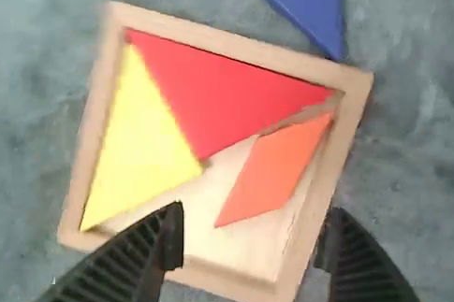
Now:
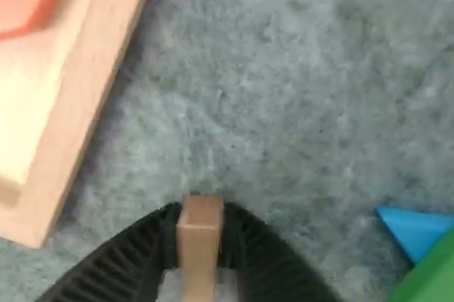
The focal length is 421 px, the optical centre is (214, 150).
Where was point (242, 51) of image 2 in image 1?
[385, 198]
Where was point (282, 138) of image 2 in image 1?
[414, 241]
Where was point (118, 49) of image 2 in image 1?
[326, 208]
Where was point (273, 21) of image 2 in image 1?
[400, 181]
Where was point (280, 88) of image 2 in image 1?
[409, 214]
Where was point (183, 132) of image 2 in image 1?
hidden
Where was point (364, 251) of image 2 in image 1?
out of view
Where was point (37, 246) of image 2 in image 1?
out of view
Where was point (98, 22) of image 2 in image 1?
[316, 198]
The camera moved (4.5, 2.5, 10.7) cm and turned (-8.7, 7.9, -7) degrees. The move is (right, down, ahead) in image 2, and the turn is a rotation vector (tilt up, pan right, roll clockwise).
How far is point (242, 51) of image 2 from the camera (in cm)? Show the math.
In image 1: (385, 198)
Lens distortion: small
Corrected for the turn = (385, 198) rotated by (8.7, -7.9, 7) degrees = (317, 149)
Shift in y = 149 - 51 = 98 px
Pixels from centre = 149 - 150 = -1 px
Depth = (focal length × move down - pixels from centre × move ahead) / shift = (421 × 2.5 - (-1) × 10.7) / 98 = (1052.5 - (-10.7)) / 98 = 1063.2 / 98 = 10.8 cm
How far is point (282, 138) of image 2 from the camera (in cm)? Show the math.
In image 1: (414, 241)
Lens distortion: small
Corrected for the turn = (414, 241) rotated by (8.7, -7.9, 7) degrees = (335, 191)
Shift in x = 335 - 282 = 53 px
Pixels from centre = 335 - 214 = 121 px
Depth = (focal length × move right - pixels from centre × move ahead) / shift = (421 × 4.5 - 121 × 10.7) / 53 = (1894.5 - 1294.7) / 53 = 599.8 / 53 = 11.3 cm
